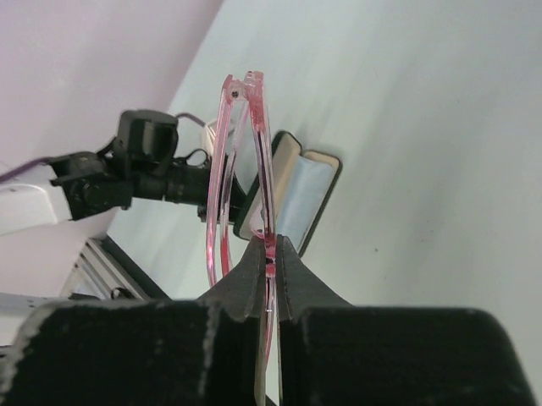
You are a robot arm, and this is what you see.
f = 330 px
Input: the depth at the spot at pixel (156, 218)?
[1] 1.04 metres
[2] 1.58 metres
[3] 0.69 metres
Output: 3
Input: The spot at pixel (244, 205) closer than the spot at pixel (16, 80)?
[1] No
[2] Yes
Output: 2
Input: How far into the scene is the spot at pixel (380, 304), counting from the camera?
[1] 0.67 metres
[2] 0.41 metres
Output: 2
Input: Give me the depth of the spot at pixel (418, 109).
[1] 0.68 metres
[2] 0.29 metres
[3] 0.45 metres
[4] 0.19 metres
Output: 3
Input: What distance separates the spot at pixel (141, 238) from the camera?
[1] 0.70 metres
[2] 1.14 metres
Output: 1
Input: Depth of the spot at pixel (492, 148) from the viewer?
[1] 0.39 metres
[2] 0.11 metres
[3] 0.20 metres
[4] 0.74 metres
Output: 1
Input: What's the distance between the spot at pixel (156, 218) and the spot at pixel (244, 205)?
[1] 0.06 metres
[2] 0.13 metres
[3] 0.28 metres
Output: 3
